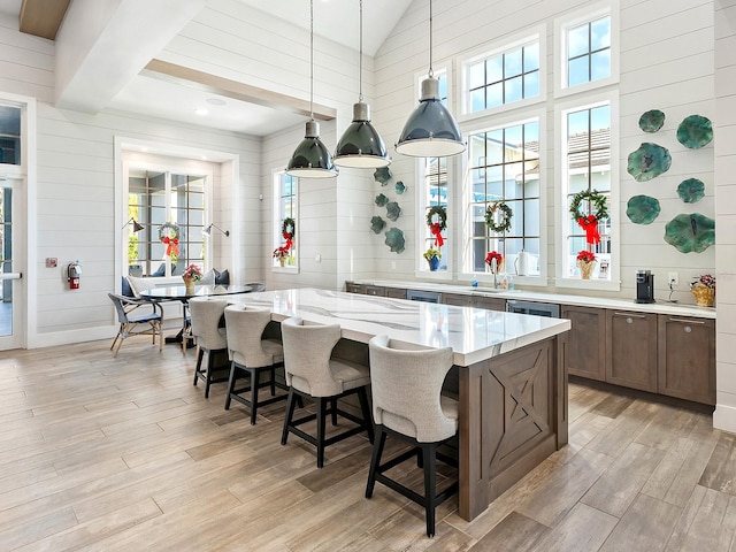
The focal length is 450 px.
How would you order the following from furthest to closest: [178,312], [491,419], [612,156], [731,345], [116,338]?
[178,312] → [116,338] → [612,156] → [731,345] → [491,419]

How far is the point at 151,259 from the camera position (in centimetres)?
754

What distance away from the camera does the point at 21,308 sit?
578 centimetres

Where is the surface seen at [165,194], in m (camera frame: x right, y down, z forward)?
(-3.45, -1.38, 7.70)

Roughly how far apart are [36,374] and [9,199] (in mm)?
2511

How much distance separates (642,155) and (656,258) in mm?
958

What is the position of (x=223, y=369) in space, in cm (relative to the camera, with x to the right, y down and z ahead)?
(-137, 89, 429)

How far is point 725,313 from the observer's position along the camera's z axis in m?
3.13

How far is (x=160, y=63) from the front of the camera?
480cm

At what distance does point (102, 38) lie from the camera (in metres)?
3.88

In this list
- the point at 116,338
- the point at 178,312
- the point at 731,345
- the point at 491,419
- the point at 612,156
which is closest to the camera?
the point at 491,419

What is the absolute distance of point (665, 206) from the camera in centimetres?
413

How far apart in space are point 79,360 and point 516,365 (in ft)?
16.3

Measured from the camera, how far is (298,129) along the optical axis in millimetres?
7625

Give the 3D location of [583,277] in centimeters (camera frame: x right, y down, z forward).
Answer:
(224, 2, 471)

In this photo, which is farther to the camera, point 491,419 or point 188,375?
point 188,375

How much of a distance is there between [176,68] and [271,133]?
10.9 feet

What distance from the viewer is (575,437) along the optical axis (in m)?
3.10

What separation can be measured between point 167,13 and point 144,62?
1.17m

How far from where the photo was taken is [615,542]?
2000mm

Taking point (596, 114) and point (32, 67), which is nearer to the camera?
point (596, 114)

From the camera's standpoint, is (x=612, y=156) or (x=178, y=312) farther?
(x=178, y=312)

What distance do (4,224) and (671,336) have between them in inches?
290
